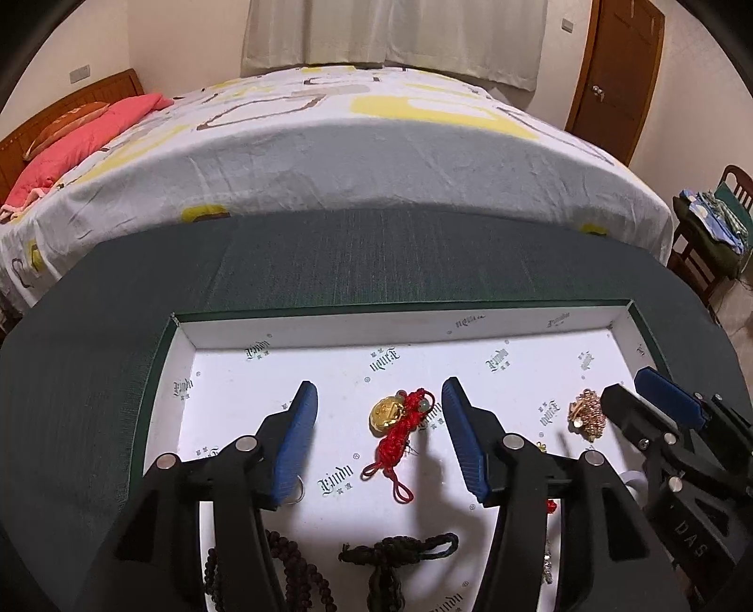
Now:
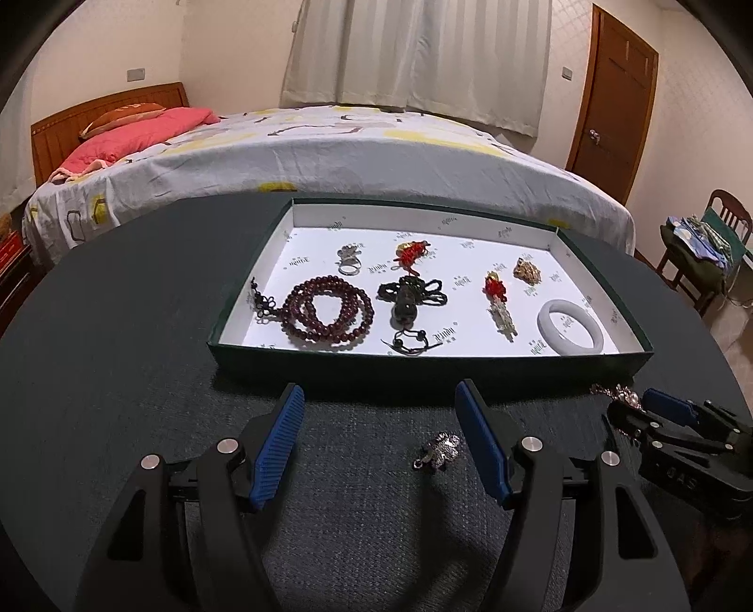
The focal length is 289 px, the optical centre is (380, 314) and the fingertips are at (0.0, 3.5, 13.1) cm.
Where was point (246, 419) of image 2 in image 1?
out of view
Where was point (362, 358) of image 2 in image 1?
out of view
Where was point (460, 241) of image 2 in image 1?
[487, 352]
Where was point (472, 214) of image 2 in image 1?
[505, 307]
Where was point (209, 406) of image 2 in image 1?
out of view
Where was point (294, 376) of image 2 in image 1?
out of view
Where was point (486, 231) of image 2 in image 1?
[530, 323]
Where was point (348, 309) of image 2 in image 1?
[296, 599]
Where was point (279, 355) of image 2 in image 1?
out of view
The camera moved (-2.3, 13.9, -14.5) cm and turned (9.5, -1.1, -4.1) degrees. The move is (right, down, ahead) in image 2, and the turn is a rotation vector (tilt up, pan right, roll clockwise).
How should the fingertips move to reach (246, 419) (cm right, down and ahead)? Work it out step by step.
Same point in image 1: out of view, so can't triangulate
Estimated depth: about 14.1 cm
Right of the camera: about -7.4 cm
Down from the camera: about 5.8 cm
From the fingertips = (right, down, depth) - fingertips = (-7.4, 5.8, 14.1) - (0.0, 3.5, 13.1) = (-7.4, 2.3, 1.0) cm
Would closing now pinch that exact spot? no
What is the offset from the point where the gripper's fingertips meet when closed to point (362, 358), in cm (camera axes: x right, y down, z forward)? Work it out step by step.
Same point in image 1: out of view, so can't triangulate
Estimated depth: about 13.8 cm
Right of the camera = (x - centre x) * depth / focal length = (362 - 380) * 13.8 / 289 = -0.9 cm
Down from the camera = (y - centre y) * depth / focal length = (358 - 314) * 13.8 / 289 = 2.1 cm
From the fingertips = (right, down, depth) - fingertips = (-0.9, 2.1, 13.8) - (0.0, 3.5, 13.1) = (-0.9, -1.4, 0.7) cm
Would closing now pinch that exact spot? maybe
